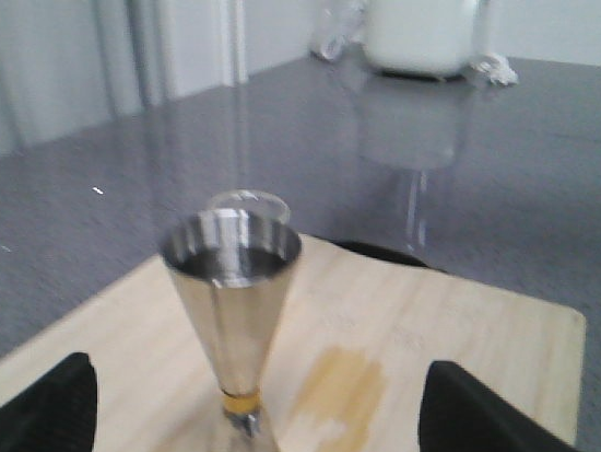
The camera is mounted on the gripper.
Q1. How far does the jigger sit to either side of the jaws?
A1. Left by 1.0 cm

Q2. how far forward along the approach axis is the jigger relative to the finger tips
A2. 8.2 cm

